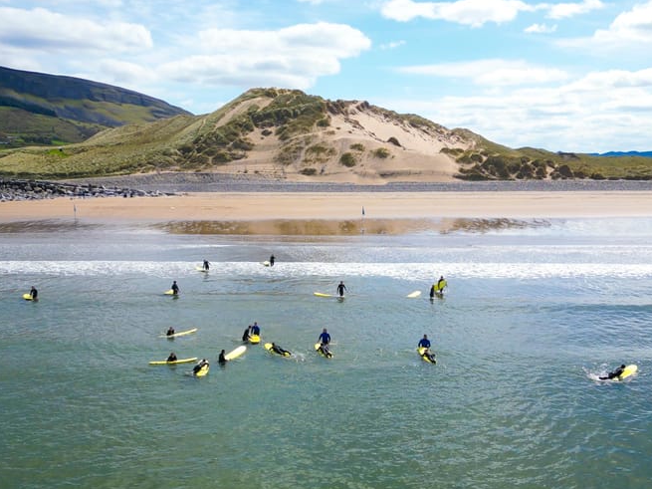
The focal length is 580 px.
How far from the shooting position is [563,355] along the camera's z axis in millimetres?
22008

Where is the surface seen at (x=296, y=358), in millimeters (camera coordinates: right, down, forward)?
(-1129, 4331, 22149)

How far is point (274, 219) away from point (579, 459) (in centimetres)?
4452

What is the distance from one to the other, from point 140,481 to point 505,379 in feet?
40.0

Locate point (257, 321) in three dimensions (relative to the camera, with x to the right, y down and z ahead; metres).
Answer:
(-3.11, 3.49, 26.48)

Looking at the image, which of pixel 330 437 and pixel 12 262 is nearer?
pixel 330 437

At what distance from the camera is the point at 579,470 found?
47.8 ft

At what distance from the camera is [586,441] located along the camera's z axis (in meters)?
15.9

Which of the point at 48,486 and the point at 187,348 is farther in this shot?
the point at 187,348

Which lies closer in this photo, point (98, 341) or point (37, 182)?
point (98, 341)

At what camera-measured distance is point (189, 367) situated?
2146 centimetres

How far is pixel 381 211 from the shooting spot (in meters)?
62.2

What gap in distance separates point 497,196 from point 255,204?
31667 millimetres

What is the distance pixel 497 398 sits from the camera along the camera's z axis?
18.5 m

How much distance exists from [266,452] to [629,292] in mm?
23239

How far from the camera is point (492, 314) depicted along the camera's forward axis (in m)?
27.2

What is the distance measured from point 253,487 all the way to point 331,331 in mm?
11255

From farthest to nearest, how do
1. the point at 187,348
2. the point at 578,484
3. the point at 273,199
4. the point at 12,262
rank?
the point at 273,199, the point at 12,262, the point at 187,348, the point at 578,484

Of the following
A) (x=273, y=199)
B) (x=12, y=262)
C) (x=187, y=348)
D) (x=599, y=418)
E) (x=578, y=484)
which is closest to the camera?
(x=578, y=484)

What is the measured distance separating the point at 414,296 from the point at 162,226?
30.6 metres

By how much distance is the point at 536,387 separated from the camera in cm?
1922

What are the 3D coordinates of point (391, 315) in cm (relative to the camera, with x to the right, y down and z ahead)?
(311, 333, 2725)

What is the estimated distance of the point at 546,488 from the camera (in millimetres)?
13807
